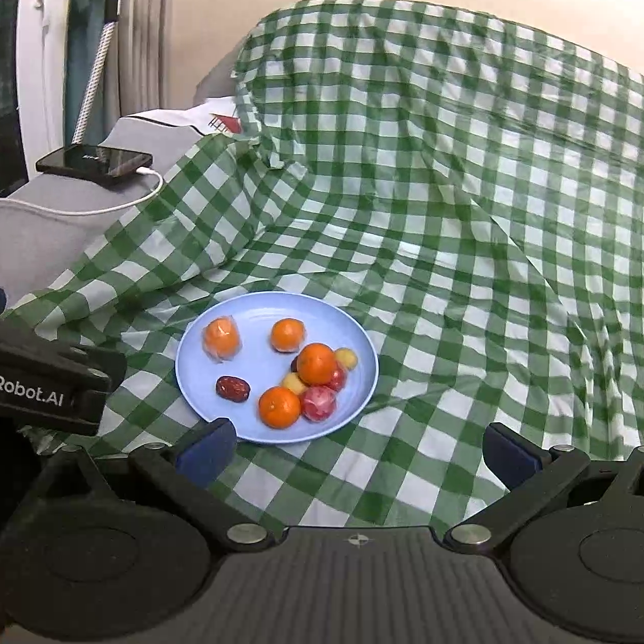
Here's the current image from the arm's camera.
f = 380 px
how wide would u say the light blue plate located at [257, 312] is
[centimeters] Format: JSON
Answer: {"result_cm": 19.6}
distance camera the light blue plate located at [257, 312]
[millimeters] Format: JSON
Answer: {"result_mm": 419}
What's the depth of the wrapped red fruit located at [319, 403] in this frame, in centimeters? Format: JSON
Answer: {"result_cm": 32.3}
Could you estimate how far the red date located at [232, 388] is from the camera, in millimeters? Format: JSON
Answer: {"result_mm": 328}
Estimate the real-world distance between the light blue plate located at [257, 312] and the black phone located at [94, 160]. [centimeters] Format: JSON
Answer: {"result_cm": 28.0}
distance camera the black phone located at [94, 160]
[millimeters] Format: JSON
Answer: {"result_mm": 333}
